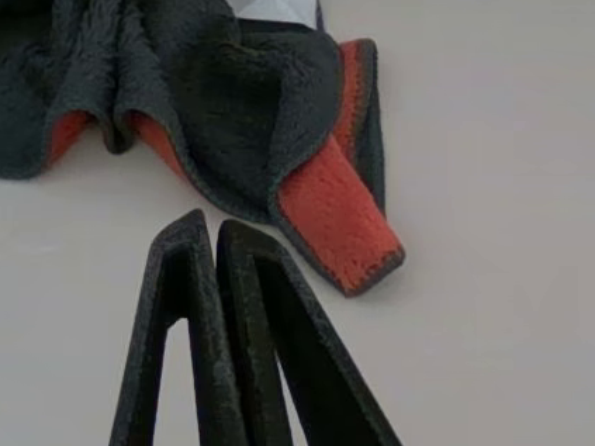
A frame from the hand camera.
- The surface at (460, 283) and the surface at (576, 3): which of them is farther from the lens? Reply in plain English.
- The surface at (576, 3).
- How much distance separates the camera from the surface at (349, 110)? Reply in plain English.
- Maybe 318mm.
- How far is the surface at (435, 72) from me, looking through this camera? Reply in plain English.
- Somewhere near 353mm.
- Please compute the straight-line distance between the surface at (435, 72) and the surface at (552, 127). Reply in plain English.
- Roughly 46mm in a straight line.
